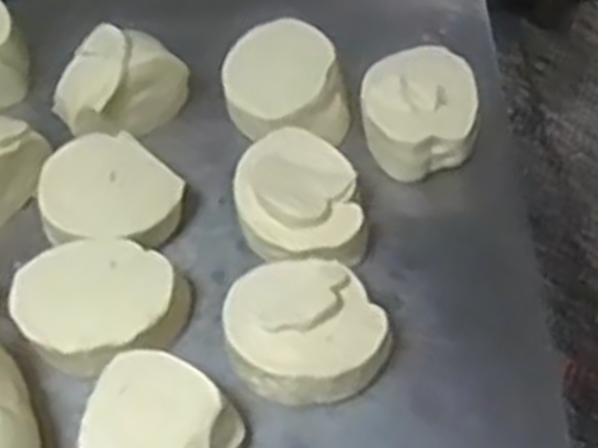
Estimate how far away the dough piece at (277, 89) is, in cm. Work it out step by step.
Opposite edges: (221, 81), (344, 82)
True size ≈ 9.7 cm
Size in the image = √((344 - 221)² + (82 - 81)²) = 123 px
Focal length ≈ 1120 px
Depth = focal length · true size / size in the image = 1120 · 9.7 / 123 = 88.3 cm
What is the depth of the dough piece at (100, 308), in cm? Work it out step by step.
Opposite edges: (7, 307), (191, 307)
True size ≈ 12.4 cm
Size in the image = 191 - 7 = 184 px
Depth = focal length · true size / size in the image = 1120 · 12.4 / 184 = 75.5 cm
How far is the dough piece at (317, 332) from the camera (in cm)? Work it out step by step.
Opposite edges: (222, 332), (392, 332)
True size ≈ 11.1 cm
Size in the image = 392 - 222 = 170 px
Depth = focal length · true size / size in the image = 1120 · 11.1 / 170 = 73.1 cm
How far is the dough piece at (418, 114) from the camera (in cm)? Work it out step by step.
Opposite edges: (419, 45), (418, 181)
True size ≈ 10.4 cm
Size in the image = √((419 - 418)² + (181 - 45)²) = 136 px
Depth = focal length · true size / size in the image = 1120 · 10.4 / 136 = 85.6 cm
